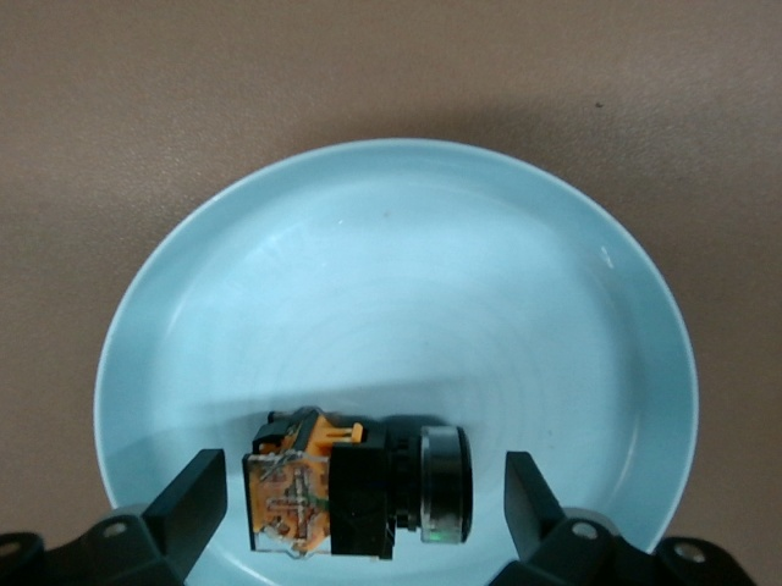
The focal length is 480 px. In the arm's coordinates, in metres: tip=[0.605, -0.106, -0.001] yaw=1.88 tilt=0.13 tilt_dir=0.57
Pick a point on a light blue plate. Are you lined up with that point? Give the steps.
Light blue plate: at (403, 281)
Where the gripper would land: (365, 476)
Offset right in the picture ≈ 0.014 m
Offset up in the picture ≈ 0.069 m
Picture right, in the arm's axes = (cos(yaw), sin(yaw)) = (cos(1.88), sin(1.88)) = (-0.304, 0.953)
Picture up, in the arm's axes = (-sin(yaw), cos(yaw)) = (-0.953, -0.304)
Move = offset right × picture right + offset up × picture up = 0.014 × (-0.304, 0.953) + 0.069 × (-0.953, -0.304) = (-0.070, -0.008) m
New position = tip + move = (0.605, -0.106) + (-0.070, -0.008) = (0.535, -0.114) m
Length of the move = √((-0.070)² + (-0.008)²) = 0.070 m
Lined up (within 0.02 m)? 0.070 ≥ 0.02, so no
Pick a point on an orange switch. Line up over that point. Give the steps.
Orange switch: at (354, 495)
Where the gripper would land: (365, 476)
Offset right in the picture ≈ -0.002 m
Offset up in the picture ≈ 0.011 m (measured parallel to the ground, though from here the point appears below the landing spot)
Picture right, in the arm's axes = (cos(yaw), sin(yaw)) = (cos(1.88), sin(1.88)) = (-0.304, 0.953)
Picture up, in the arm's axes = (-sin(yaw), cos(yaw)) = (-0.953, -0.304)
Move = offset right × picture right + offset up × picture up = -0.002 × (-0.304, 0.953) + 0.011 × (-0.953, -0.304) = (-0.010, -0.005) m
New position = tip + move = (0.605, -0.106) + (-0.010, -0.005) = (0.595, -0.111) m
Length of the move = √((-0.010)² + (-0.005)²) = 0.011 m
Lined up already (within 0.02 m)? 0.011 < 0.02, so yes
